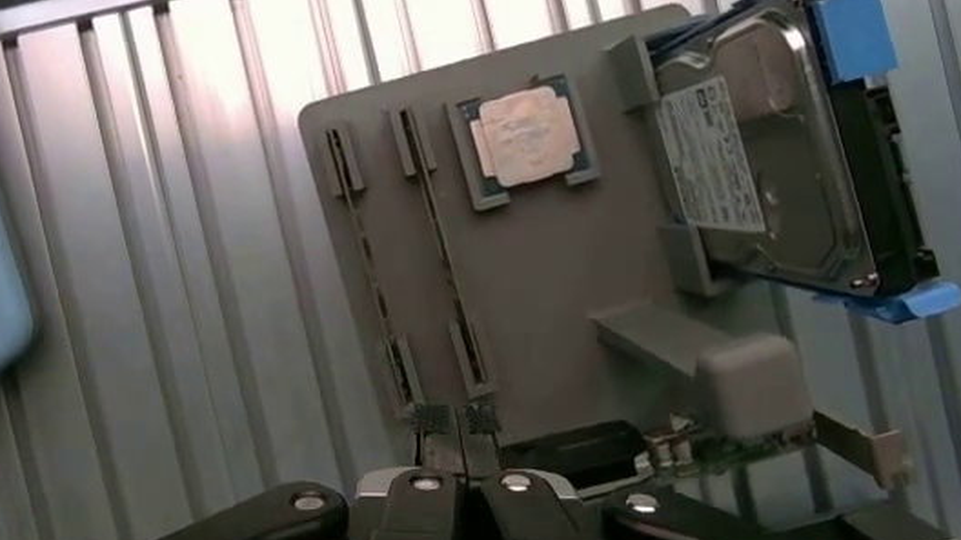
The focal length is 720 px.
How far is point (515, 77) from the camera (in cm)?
36.0
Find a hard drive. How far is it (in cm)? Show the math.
Position in the image: (781, 159)
Edge pixels: (739, 9), (817, 290)
Apparent size = √((817 - 739)² + (290 - 9)²) = 292 px
Actual size ≈ 10.1 cm
Distance from the camera = focal length × actual size / apparent size = 720 × 10.1 / 292 = 24.9 cm
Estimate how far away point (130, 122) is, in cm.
37.0
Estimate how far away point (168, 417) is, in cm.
36.8
